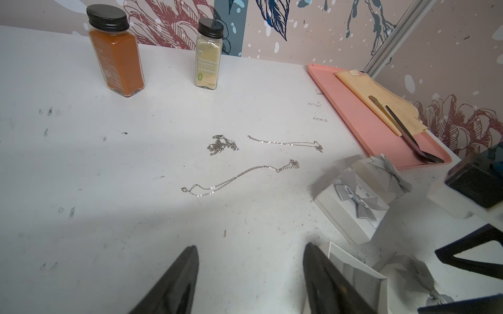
Query: If the arm on the image's left takes whichever of the two is further left, which does it take, the orange jar or the bow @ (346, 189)?
(1) the bow (2) the orange jar
Result: 2
Query: Seen by the camera, which item is not farther left, the orange jar or the bow?
(1) the bow (2) the orange jar
Result: 1
